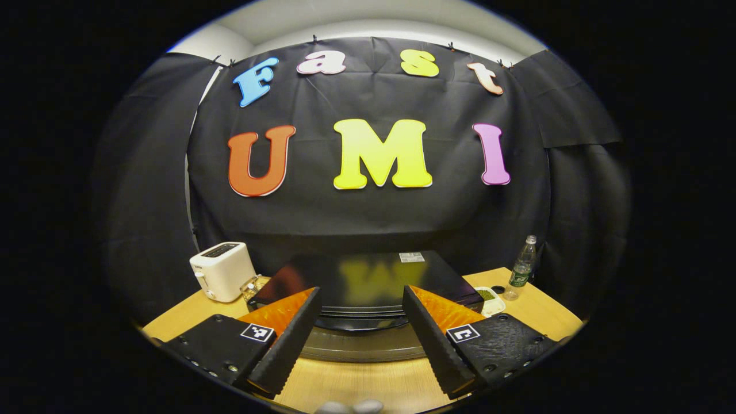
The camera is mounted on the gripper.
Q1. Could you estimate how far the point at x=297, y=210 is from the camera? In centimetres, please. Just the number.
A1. 57.4

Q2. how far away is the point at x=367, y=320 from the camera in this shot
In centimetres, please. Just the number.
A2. 17.5

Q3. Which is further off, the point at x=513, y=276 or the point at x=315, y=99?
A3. point at x=315, y=99

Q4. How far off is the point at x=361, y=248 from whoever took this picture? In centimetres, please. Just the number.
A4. 58.6

